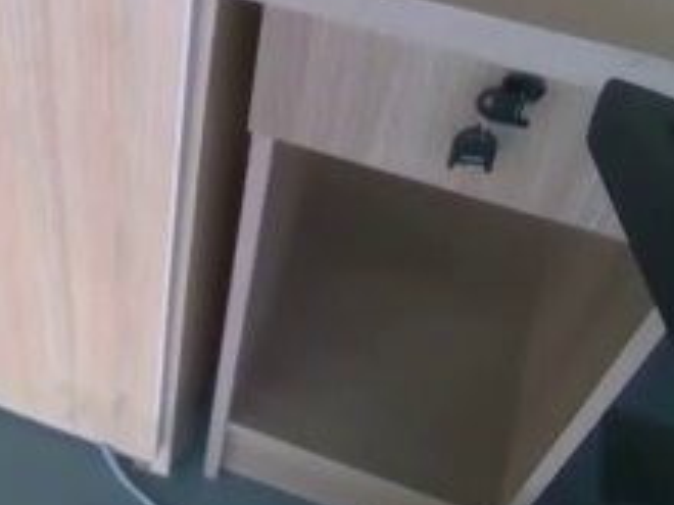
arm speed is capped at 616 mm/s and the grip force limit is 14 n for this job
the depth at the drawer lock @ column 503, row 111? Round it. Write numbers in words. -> fifty-six centimetres
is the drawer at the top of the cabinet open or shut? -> the drawer looks shut.
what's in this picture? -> a tilted view of a light wood cabinet with a closed drawer that has small black fittings on its front, an empty open compartment below, a wood panel on the left and a thin pale cable on the floor.
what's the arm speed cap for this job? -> 616 mm/s
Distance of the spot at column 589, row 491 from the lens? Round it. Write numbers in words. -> one hundred thirteen centimetres
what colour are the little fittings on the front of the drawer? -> they're black.
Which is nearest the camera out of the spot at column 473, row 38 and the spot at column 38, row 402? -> the spot at column 473, row 38
